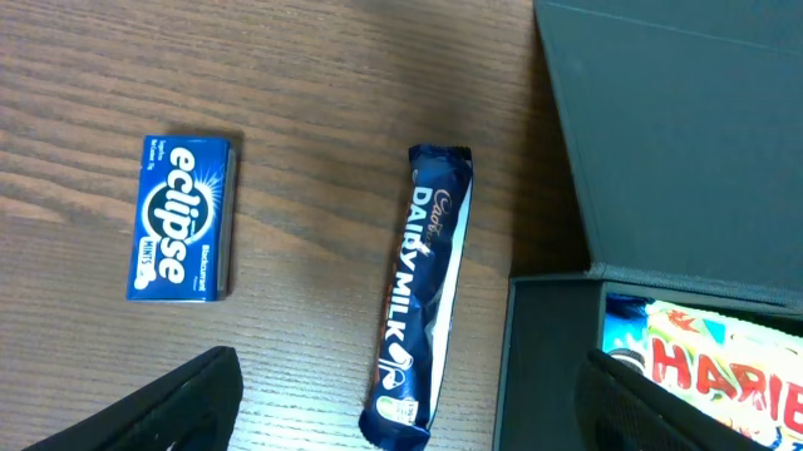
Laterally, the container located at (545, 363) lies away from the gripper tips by 2.4 in right.
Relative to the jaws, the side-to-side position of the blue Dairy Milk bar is 0.4 in right.
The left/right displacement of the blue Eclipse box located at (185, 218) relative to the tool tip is 3.9 in left.
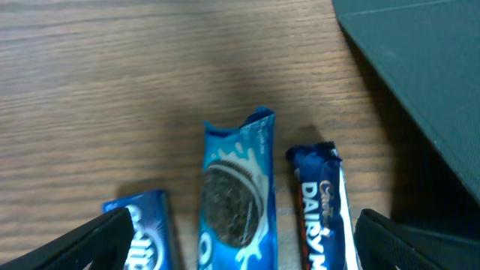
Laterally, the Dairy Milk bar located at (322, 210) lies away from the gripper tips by 1.9 in right.
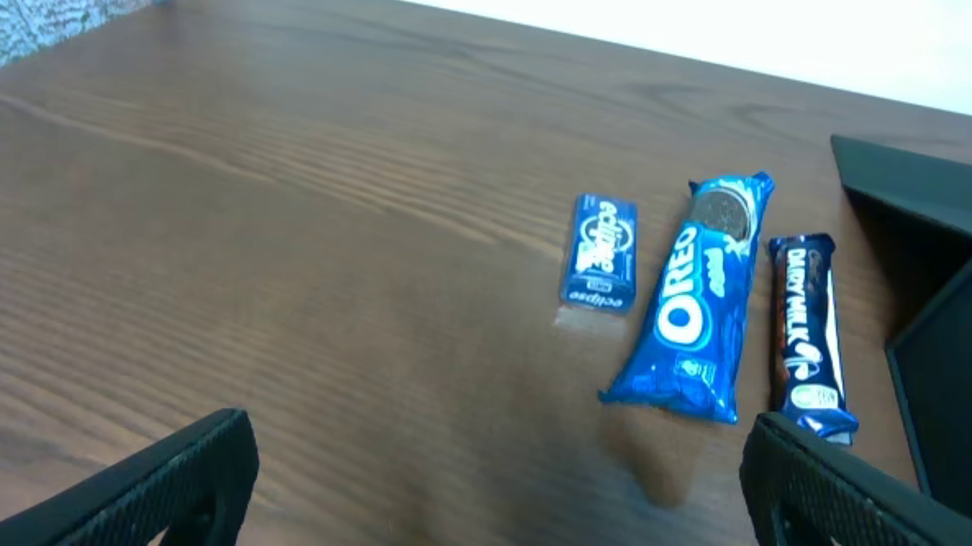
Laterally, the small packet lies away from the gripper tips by 2.3 in right.
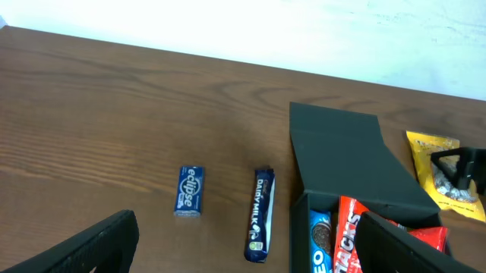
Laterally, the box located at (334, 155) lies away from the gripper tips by 6.3 in right.
